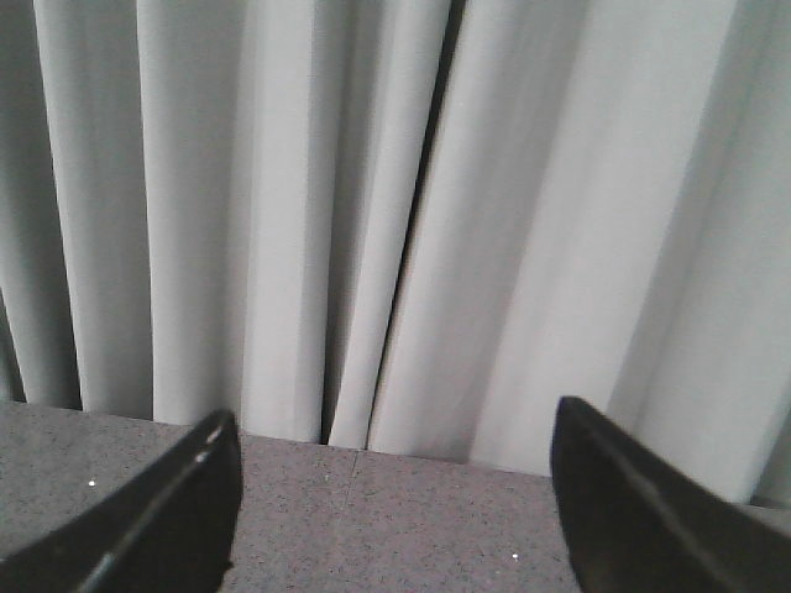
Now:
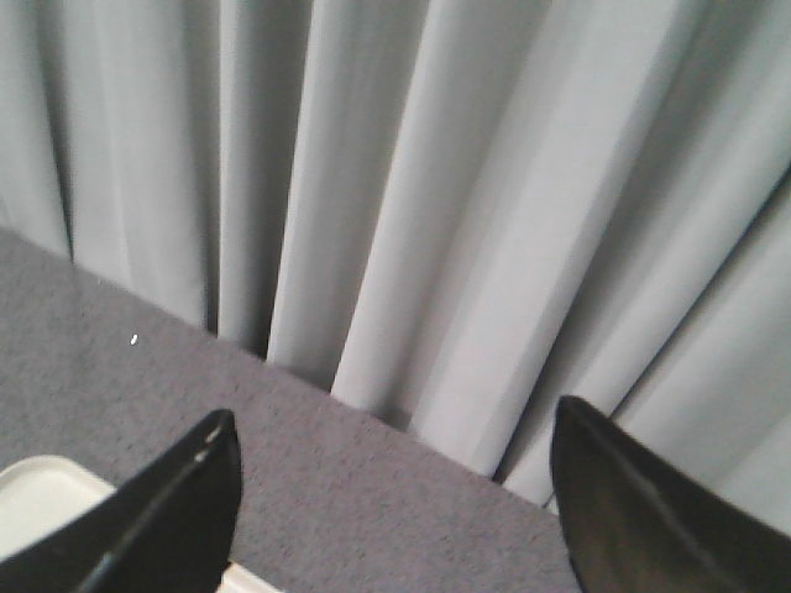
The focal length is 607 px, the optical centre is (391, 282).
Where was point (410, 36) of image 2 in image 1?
[131, 76]
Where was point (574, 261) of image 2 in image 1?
[312, 220]
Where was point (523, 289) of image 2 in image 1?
[284, 256]
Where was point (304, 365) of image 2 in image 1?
[125, 403]
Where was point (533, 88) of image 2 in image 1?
[243, 98]
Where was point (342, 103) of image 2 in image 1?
[88, 143]
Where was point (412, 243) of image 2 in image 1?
[185, 248]
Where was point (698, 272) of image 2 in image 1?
[398, 202]
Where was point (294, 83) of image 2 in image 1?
[42, 139]
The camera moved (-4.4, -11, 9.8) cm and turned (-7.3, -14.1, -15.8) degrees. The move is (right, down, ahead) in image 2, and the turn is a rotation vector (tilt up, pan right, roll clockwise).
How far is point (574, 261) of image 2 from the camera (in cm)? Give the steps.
Same point in image 1: (312, 220)
Lens distortion: small
Corrected for the turn = (312, 220) rotated by (7.3, 14.1, 15.8) degrees = (492, 142)
Shift in y = 142 − 261 = -119 px
Pixels from centre = 142 − 282 = -140 px
Depth = (focal length × move down − pixels from centre × move ahead) ÷ shift = (607 × (-11) − (-140) × 9.8) ÷ (-119) = (-6677 − (-1372)) ÷ (-119) = -5305 ÷ (-119) = 44.6 cm
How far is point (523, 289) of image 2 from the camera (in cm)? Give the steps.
Same point in image 1: (284, 256)
Lens distortion: small
Corrected for the turn = (284, 256) rotated by (7.3, 14.1, 15.8) degrees = (454, 171)
Shift in y = 171 − 289 = -118 px
Pixels from centre = 171 − 282 = -111 px
Depth = (focal length × move down − pixels from centre × move ahead) ÷ shift = (607 × (-11) − (-111) × 9.8) ÷ (-118) = (-6677 − (-1087.8)) ÷ (-118) = -5589.2 ÷ (-118) = 47.4 cm
